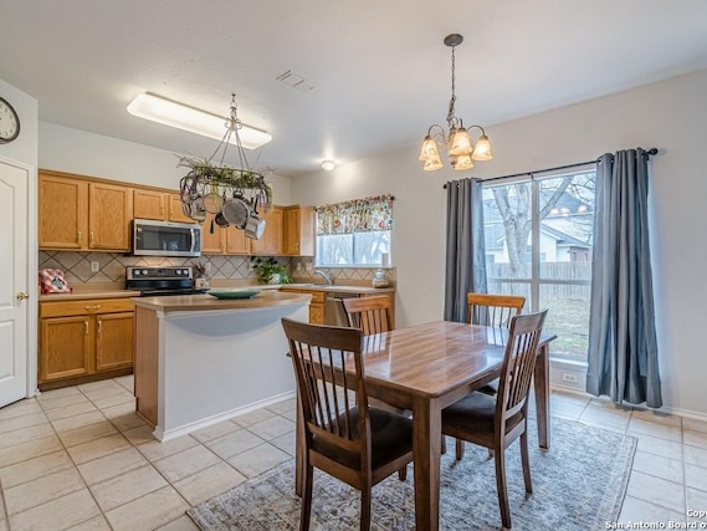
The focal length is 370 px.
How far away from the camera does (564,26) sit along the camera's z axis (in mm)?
2210

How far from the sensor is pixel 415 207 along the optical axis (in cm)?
442

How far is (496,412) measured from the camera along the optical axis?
1.64 metres

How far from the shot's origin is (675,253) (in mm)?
2780

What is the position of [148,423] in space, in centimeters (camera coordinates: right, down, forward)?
(-152, 118, 281)

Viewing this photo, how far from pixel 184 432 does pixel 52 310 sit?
197 cm

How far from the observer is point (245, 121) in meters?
3.73

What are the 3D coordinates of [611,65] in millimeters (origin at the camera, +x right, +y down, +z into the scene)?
(1886, -1457, 2622)

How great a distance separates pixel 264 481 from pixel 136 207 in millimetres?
3533

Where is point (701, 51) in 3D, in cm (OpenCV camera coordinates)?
(239, -146, 244)

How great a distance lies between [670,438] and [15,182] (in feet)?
17.8

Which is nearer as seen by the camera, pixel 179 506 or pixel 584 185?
pixel 179 506

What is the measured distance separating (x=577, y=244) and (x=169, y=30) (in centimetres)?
359

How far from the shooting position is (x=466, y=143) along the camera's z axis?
2.01 m

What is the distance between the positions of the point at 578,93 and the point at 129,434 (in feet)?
14.4

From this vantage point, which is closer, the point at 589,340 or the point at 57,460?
the point at 57,460

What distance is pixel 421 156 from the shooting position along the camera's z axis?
7.33ft

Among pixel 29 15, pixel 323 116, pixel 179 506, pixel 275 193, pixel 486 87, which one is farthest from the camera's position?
pixel 275 193

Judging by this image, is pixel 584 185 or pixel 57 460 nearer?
pixel 57 460

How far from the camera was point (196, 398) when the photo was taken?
108 inches

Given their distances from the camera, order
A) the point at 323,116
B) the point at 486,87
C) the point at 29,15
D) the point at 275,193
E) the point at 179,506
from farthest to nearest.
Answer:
the point at 275,193
the point at 323,116
the point at 486,87
the point at 29,15
the point at 179,506

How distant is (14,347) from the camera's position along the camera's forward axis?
3.24 m

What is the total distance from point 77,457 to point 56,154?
3.16 m
